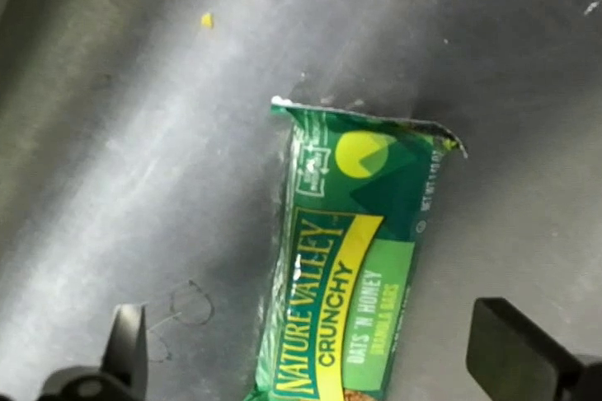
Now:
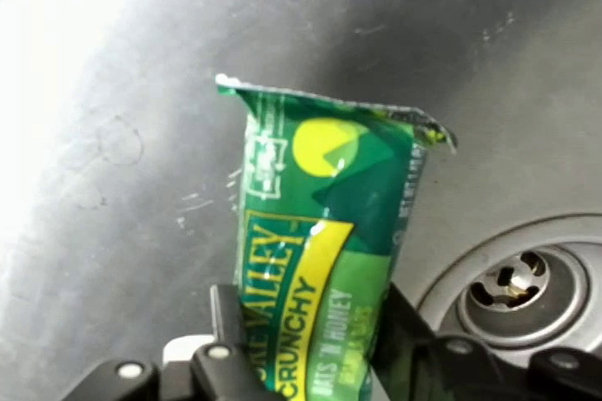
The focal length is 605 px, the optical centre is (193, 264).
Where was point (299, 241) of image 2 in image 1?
moved
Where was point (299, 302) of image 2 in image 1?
moved
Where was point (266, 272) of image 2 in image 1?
moved
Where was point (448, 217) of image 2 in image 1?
hidden
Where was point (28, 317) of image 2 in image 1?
out of view
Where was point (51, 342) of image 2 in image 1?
out of view
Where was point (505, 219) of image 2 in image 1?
out of view
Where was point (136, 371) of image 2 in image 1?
on the gripper
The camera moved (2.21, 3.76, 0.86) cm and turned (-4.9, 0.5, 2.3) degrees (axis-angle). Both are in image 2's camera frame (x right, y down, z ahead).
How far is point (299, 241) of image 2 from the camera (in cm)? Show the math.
Same point in image 1: it moved, so can't triangulate
Depth ≈ 14.2 cm
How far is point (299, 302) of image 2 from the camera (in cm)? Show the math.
Same point in image 1: it moved, so can't triangulate
Depth ≈ 14.9 cm
